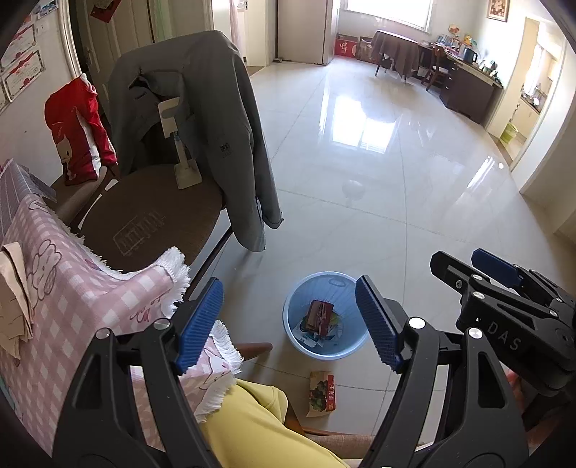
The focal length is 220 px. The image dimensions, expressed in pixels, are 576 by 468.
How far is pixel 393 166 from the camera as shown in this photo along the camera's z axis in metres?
1.290

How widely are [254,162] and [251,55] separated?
2.765 meters

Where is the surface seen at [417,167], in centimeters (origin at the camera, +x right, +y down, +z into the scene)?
(87.4, -37.9, 130.6)

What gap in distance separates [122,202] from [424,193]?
57.69 inches

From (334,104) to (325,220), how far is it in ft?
4.175

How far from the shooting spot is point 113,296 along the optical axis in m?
0.114

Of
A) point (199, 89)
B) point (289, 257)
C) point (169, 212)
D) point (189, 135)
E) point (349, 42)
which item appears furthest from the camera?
point (349, 42)

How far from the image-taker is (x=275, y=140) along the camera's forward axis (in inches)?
54.26

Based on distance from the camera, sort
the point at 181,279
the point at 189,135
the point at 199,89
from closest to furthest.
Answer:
1. the point at 181,279
2. the point at 199,89
3. the point at 189,135

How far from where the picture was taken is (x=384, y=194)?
1141 millimetres

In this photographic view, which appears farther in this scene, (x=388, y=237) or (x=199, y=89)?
(x=388, y=237)

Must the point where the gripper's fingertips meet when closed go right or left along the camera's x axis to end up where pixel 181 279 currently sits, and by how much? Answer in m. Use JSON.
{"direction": "left", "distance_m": 0.103}

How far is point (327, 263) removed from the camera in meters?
0.902

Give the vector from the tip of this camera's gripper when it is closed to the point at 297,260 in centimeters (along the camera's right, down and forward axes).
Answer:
(3.6, 11.9, 77.8)

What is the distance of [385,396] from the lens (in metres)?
0.579

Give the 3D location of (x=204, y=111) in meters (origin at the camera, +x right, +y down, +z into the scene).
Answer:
(-0.177, -0.234, 0.403)

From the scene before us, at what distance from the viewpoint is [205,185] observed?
1.885 ft

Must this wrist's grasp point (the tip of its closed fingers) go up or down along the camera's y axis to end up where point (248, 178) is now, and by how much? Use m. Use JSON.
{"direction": "up", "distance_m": 0.136}

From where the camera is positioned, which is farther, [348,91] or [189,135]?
[348,91]

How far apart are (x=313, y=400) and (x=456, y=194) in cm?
144.1

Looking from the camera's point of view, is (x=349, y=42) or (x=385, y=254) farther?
(x=349, y=42)

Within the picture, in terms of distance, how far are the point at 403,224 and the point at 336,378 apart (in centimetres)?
78.8

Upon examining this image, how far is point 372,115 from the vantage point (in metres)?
1.681

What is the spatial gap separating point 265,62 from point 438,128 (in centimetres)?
224.2

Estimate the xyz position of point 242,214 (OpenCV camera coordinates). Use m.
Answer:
(-0.123, -0.023, 0.585)

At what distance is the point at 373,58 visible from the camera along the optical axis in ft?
7.935

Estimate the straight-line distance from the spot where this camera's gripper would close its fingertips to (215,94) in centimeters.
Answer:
39.1
